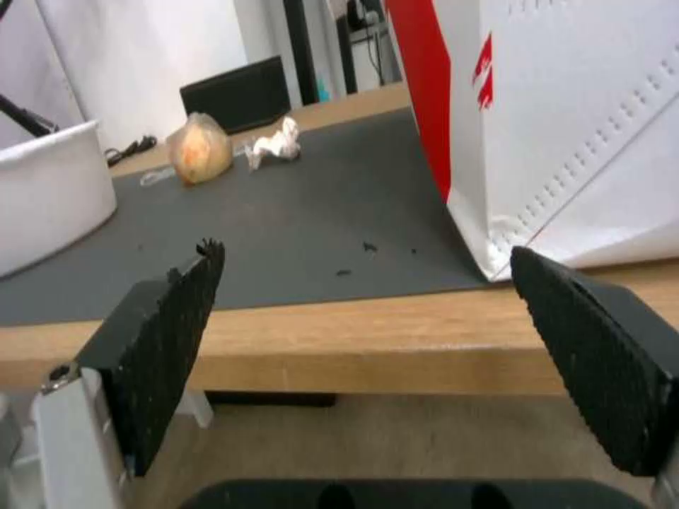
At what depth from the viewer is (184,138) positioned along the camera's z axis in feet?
1.529

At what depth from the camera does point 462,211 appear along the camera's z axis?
0.593 feet

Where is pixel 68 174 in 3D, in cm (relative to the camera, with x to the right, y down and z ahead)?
(-31.3, -7.2, 39.1)

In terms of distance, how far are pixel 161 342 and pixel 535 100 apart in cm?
15.0

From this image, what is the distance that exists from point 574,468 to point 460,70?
3.315 feet

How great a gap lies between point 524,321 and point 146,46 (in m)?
0.990

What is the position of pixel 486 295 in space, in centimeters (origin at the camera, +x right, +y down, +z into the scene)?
(7.0, 1.4, 16.8)

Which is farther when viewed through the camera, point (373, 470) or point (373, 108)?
point (373, 470)

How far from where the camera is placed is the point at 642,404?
7.0cm

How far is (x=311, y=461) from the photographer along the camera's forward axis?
1.033m

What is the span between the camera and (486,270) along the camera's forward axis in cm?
17.0

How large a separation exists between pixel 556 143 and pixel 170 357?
154 mm

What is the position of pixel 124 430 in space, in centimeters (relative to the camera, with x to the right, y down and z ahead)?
(-4.6, 2.7, 7.2)

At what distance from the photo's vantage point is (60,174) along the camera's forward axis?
38.3 centimetres

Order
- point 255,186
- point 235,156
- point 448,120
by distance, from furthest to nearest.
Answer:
point 235,156 → point 255,186 → point 448,120

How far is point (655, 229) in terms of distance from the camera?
0.141m

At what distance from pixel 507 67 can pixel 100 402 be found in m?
0.158

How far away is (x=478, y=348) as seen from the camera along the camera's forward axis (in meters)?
0.149

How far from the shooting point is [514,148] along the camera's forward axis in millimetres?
149

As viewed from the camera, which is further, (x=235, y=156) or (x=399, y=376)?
(x=235, y=156)

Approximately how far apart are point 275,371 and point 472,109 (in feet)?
0.450

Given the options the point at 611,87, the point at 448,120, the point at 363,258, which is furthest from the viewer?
the point at 363,258

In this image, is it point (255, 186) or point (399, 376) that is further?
point (255, 186)
